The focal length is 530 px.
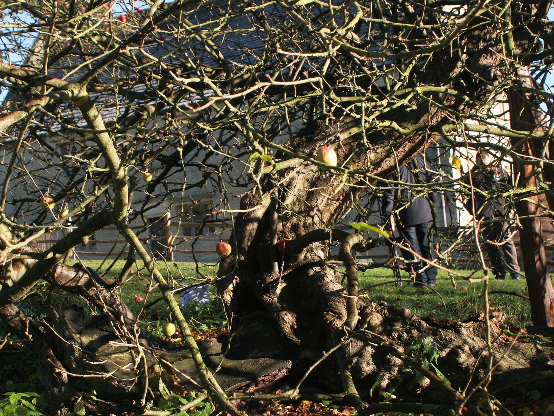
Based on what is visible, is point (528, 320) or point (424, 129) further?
point (528, 320)

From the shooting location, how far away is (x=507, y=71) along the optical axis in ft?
12.1

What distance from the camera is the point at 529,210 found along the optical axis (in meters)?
4.56

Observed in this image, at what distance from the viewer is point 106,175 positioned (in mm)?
3837

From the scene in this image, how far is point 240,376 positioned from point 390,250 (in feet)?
12.2

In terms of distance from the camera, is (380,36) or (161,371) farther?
(380,36)

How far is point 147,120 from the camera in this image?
367 cm

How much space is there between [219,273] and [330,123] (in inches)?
59.4

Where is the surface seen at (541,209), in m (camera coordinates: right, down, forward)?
(2.45, 0.01, 4.90)

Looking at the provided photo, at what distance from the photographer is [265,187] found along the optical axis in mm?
3710

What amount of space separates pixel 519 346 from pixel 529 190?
1.04 m

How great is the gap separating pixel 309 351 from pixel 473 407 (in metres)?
1.39

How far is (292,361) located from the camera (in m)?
3.37

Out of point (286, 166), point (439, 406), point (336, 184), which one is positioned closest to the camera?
point (439, 406)

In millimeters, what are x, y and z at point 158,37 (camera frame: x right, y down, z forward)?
(-991, -1423, 4510)

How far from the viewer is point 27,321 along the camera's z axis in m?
3.26

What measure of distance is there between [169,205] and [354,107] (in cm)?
154

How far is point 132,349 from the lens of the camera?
2.47m

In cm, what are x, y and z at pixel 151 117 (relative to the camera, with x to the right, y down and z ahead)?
(-86, -62, 368)

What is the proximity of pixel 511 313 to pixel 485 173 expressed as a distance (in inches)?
69.9

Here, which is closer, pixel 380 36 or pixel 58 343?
pixel 58 343

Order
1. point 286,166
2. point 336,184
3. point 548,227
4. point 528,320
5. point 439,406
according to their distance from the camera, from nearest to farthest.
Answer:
point 439,406 < point 286,166 < point 336,184 < point 528,320 < point 548,227

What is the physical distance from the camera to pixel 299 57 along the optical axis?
3212 mm
